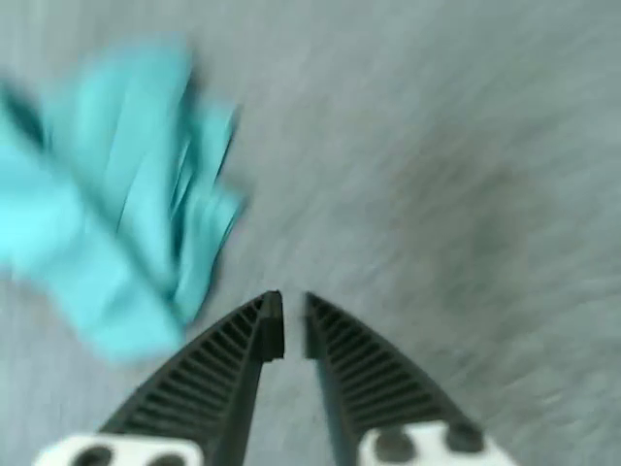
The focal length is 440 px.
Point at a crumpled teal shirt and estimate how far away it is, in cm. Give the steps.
Position in the image: (117, 234)
Edge pixels: (120, 49), (120, 358)
Size in pixels = 358 - 49 = 309 px
Physical size ≈ 19.9 cm
Depth = focal length · physical size / size in pixels = 440 · 19.9 / 309 = 28.3 cm
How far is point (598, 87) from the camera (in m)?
0.296
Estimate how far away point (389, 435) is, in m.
0.077
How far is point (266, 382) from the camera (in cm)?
27.6
